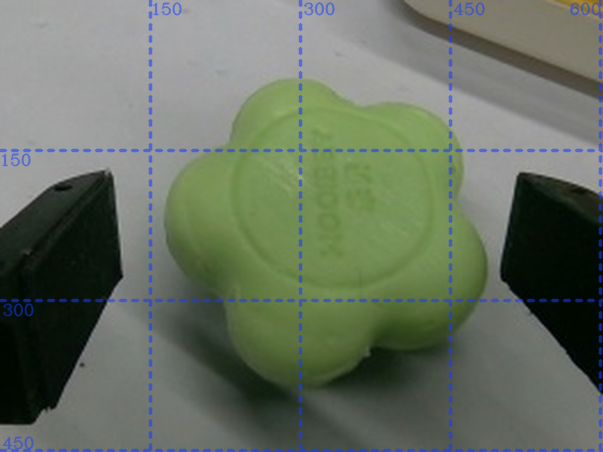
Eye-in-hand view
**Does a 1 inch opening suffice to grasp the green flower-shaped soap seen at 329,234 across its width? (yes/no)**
no

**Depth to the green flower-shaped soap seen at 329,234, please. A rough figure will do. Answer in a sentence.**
The green flower-shaped soap seen at 329,234 sits about 4 inches away.

